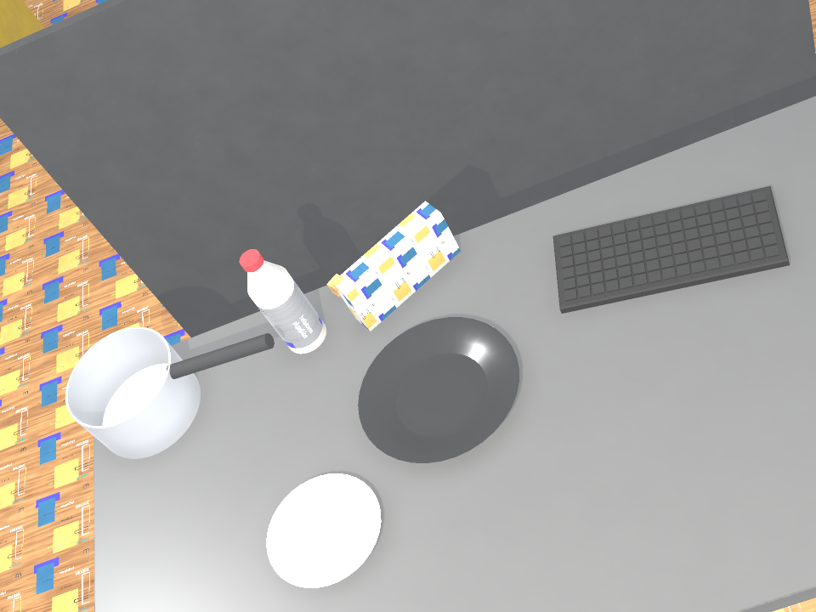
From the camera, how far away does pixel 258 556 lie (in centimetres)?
159.4

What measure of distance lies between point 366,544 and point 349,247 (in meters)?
0.88

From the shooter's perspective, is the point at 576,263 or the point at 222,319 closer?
the point at 576,263

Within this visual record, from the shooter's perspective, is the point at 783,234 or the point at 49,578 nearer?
the point at 783,234

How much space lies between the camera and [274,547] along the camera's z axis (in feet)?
5.17

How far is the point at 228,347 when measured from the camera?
5.485 ft

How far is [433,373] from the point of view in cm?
166.2

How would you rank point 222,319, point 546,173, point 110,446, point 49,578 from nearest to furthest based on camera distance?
point 110,446, point 546,173, point 222,319, point 49,578

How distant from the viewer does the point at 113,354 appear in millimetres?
1820

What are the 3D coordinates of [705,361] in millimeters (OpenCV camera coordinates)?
(373, 70, 1529)

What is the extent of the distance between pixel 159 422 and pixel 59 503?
3.960ft

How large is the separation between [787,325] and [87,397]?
3.266ft

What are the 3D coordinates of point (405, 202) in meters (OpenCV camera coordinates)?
(-0.005, -0.190, 2.240)

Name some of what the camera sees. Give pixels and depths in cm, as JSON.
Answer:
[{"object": "keyboard", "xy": [669, 250], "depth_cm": 162.7}]

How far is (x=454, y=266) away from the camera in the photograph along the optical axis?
1.77m

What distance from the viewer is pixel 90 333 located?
3095 millimetres

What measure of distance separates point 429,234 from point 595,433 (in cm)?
38.5

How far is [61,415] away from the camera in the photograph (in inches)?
116.63
